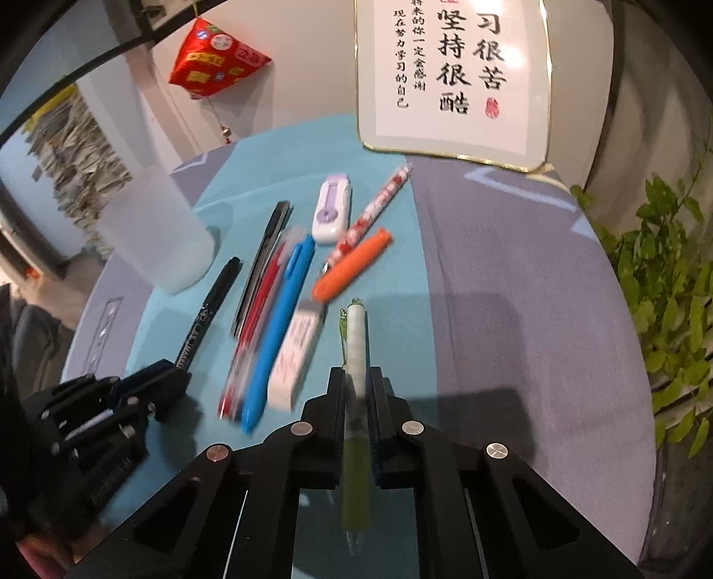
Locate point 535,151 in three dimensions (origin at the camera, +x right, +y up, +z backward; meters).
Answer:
(0.167, 0.141, -0.184)

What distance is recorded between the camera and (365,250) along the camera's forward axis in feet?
0.569

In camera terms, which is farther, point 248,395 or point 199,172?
point 199,172

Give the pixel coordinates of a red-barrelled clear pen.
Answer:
[254, 321]

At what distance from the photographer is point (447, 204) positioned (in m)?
0.197

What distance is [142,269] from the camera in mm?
177

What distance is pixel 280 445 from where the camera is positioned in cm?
7.0

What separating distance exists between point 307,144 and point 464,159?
19.1cm

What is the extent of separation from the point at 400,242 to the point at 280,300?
0.295 feet

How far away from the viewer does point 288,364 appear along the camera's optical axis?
14.3cm

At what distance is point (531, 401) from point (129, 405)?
21.0cm

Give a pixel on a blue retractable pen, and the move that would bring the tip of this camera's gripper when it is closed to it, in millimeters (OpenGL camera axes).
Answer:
(278, 328), offset (-47, 22, -31)

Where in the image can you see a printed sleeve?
(297,352)

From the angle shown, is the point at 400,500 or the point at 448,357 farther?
the point at 448,357

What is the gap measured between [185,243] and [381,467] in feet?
0.682

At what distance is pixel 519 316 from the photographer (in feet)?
0.459

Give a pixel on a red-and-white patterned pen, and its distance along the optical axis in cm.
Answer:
(379,204), 19.9 cm

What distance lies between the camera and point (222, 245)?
22.7 cm

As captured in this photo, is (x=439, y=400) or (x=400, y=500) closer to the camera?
(x=400, y=500)

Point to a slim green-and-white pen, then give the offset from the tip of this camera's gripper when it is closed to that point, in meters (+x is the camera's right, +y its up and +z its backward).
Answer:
[357,343], offset (0.000, 0.017, -0.005)

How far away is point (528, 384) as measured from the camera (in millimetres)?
119

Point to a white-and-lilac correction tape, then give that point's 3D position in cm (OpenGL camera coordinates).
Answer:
(332, 209), at (-1.6, 7.0, -19.2)

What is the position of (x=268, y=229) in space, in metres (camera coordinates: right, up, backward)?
(-0.069, 0.060, -0.208)
